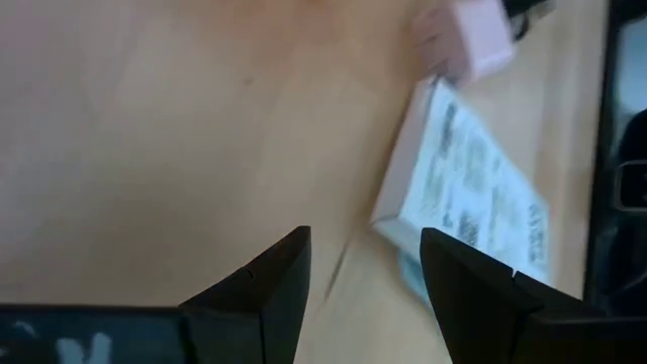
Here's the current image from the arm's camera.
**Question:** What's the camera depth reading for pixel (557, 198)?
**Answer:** From where the picture was taken, pixel (557, 198) is about 24.2 centimeters away.

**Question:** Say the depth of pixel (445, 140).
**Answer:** Along the camera's viewing axis, pixel (445, 140) is 14.5 centimeters out.

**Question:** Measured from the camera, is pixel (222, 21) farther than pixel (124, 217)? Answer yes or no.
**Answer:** Yes.

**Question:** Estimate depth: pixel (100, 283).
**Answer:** Along the camera's viewing axis, pixel (100, 283) is 9.0 centimeters out.

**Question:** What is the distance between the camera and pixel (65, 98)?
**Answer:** The distance between the lens and pixel (65, 98) is 8.9 centimeters.

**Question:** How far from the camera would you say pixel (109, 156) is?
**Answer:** From where the picture was taken, pixel (109, 156) is about 9.3 centimeters away.

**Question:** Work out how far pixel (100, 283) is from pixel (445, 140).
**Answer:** A string stretched from pixel (100, 283) to pixel (445, 140) would measure 13.7 centimeters.

